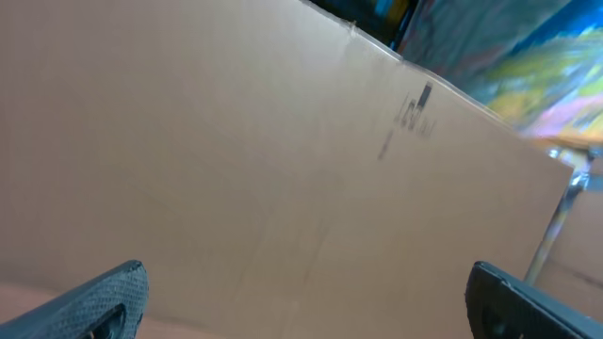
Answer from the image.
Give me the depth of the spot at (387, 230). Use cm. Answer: Around 77.3 centimeters
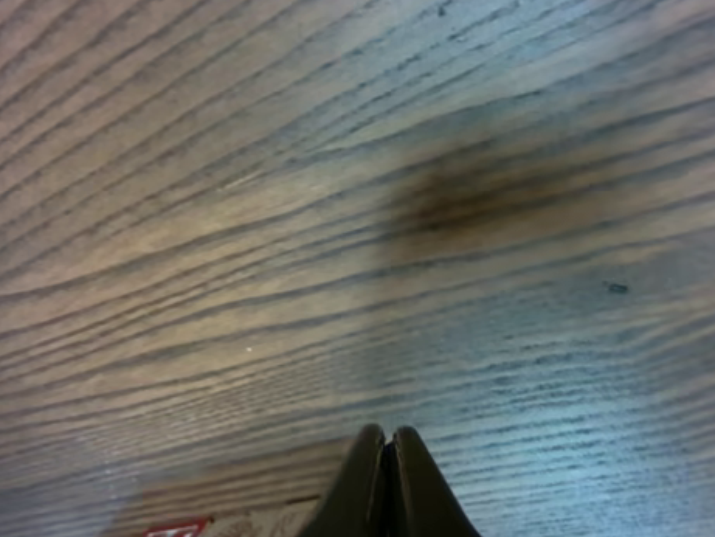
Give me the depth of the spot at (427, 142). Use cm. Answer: Around 13.0 centimeters
